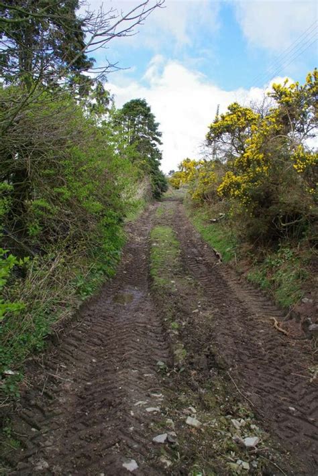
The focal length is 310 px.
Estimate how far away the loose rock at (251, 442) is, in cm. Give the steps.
Endpoints: (242, 441), (259, 441)
Physical size: about 15.8 cm
Apparent size = 259 - 242 = 17 px
Depth = focal length * physical size / apparent size = 310 * 15.8 / 17 = 288.1 cm
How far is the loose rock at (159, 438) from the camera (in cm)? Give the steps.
Endpoints: (152, 439), (167, 436)
Physical size: about 14.3 cm
Apparent size = sqrt((167 - 152)^2 + (439 - 436)^2) = 15 px
Depth = focal length * physical size / apparent size = 310 * 14.3 / 15 = 295.5 cm
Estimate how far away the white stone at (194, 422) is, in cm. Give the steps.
Endpoints: (186, 419), (201, 425)
Physical size: about 16.5 cm
Apparent size = sqrt((201 - 186)^2 + (425 - 419)^2) = 16 px
Depth = focal length * physical size / apparent size = 310 * 16.5 / 16 = 319.7 cm
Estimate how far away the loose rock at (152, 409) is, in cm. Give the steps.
Endpoints: (145, 410), (160, 409)
Physical size: about 15.7 cm
Apparent size = sqrt((160 - 145)^2 + (410 - 409)^2) = 15 px
Depth = focal length * physical size / apparent size = 310 * 15.7 / 15 = 324.5 cm
